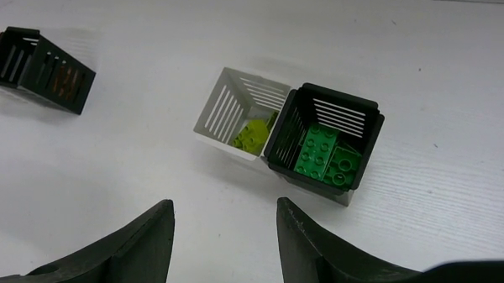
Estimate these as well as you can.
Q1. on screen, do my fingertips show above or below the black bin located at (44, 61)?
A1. below

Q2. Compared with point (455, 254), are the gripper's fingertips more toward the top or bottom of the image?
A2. top

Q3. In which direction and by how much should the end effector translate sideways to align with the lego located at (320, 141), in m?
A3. right 0.096 m

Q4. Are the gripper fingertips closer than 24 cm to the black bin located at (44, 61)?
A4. no

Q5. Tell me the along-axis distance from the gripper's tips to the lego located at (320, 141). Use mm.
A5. approx. 165 mm

